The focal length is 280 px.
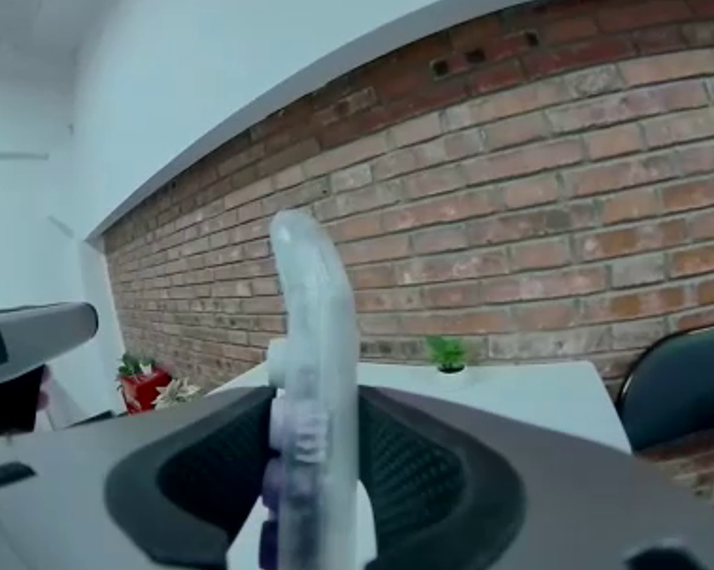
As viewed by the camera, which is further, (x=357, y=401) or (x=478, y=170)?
(x=478, y=170)

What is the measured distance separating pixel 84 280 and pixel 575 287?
252.2cm

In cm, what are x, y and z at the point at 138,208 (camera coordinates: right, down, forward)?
(-111.9, -37.4, 117.7)

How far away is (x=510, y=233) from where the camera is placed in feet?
1.655

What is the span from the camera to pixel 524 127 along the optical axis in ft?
1.465

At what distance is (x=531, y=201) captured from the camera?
475 mm

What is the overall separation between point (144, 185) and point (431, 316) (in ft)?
3.621

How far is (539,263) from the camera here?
492mm

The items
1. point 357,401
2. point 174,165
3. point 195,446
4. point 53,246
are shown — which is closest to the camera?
point 195,446

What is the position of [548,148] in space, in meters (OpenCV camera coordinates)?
(0.353, -0.233, 0.438)

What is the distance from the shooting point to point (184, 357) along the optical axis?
1.182m

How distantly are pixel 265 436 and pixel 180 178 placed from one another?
46.17 inches

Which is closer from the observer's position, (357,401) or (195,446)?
(195,446)

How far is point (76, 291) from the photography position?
1.474 meters

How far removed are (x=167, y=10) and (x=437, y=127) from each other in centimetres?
110.2

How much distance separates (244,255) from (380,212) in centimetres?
47.1

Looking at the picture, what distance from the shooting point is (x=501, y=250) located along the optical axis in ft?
1.703

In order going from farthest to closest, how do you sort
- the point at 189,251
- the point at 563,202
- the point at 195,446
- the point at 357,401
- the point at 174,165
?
1. the point at 189,251
2. the point at 174,165
3. the point at 563,202
4. the point at 357,401
5. the point at 195,446

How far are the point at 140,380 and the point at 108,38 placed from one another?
1.979 meters

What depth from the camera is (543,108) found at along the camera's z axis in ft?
1.386

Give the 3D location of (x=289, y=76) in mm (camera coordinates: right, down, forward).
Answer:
(-129, -428, 482)

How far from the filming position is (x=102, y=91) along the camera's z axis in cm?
97.2

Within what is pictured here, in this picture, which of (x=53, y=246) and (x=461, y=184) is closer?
(x=461, y=184)
